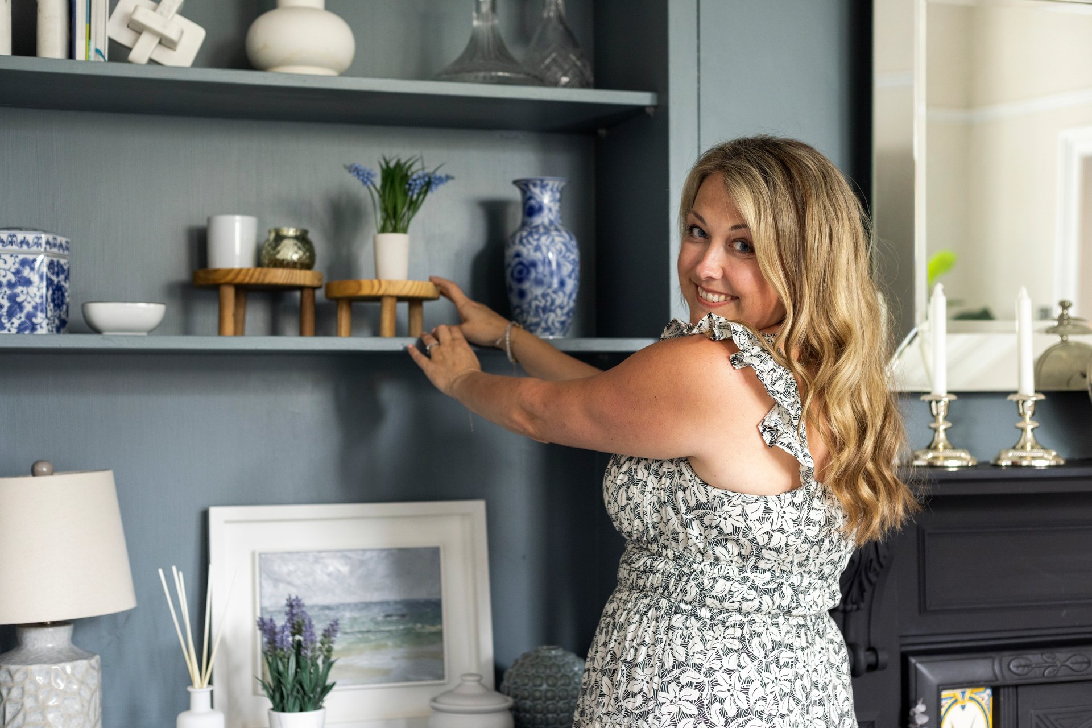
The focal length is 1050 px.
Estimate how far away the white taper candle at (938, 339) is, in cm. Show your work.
Edges: (938, 283), (938, 395)
Real size ≈ 20.3 cm
Size in pixels = 395 - 283 = 112 px
Distance from the camera = focal length * real size / size in pixels = 1050 * 20.3 / 112 = 190.3 cm
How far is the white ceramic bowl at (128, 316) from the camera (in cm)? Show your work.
Edges: (82, 314), (164, 314)
Real size ≈ 13.1 cm
Size in pixels = 164 - 82 = 82 px
Distance from the camera = focal length * real size / size in pixels = 1050 * 13.1 / 82 = 167.7 cm
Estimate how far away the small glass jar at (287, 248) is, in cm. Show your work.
Edges: (260, 251), (315, 251)
Real size ≈ 9.7 cm
Size in pixels = 315 - 260 = 55 px
Distance from the camera = focal length * real size / size in pixels = 1050 * 9.7 / 55 = 185.2 cm
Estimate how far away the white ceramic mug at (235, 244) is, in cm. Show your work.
Edges: (232, 214), (232, 268)
Real size ≈ 9.3 cm
Size in pixels = 268 - 214 = 54 px
Distance from the camera = focal length * real size / size in pixels = 1050 * 9.3 / 54 = 180.8 cm
